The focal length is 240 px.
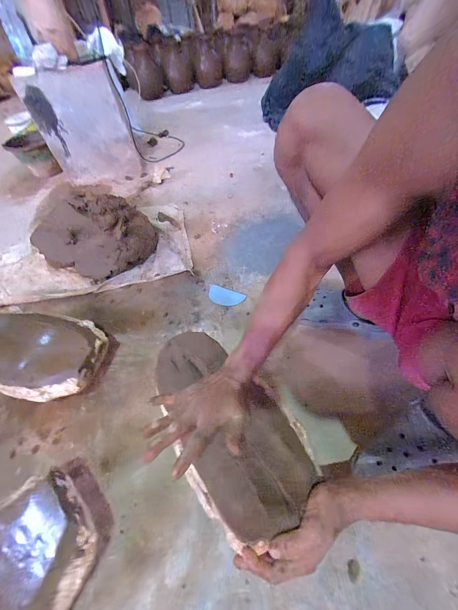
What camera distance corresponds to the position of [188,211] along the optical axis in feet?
3.289

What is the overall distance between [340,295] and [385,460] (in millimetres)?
328

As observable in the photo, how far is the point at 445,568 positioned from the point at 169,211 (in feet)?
3.845

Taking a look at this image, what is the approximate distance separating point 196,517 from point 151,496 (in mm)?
90

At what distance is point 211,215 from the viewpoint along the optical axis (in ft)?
3.199

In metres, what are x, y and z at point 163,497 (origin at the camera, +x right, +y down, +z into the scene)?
(-0.121, 0.353, 0.433)

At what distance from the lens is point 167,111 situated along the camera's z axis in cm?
197.4

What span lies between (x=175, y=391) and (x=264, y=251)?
54.4 cm

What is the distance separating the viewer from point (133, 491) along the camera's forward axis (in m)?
0.436

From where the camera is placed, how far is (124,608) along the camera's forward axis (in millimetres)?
351

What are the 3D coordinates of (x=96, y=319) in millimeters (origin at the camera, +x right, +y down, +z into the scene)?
(-375, 40, 669)

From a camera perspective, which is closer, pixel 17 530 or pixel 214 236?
pixel 17 530

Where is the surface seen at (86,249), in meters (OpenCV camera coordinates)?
(-0.463, -0.183, 0.769)

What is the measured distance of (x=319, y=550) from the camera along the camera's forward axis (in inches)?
11.18

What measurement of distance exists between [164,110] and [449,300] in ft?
7.956

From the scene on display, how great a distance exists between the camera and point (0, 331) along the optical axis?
0.545 m

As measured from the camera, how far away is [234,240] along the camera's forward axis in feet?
2.839

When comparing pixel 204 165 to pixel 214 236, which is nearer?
pixel 214 236

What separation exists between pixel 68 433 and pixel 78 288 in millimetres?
442

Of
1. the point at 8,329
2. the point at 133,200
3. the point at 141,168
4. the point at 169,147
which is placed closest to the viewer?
the point at 8,329

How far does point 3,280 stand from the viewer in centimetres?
82.9

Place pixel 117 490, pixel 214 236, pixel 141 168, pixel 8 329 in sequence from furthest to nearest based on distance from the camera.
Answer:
1. pixel 141 168
2. pixel 214 236
3. pixel 8 329
4. pixel 117 490
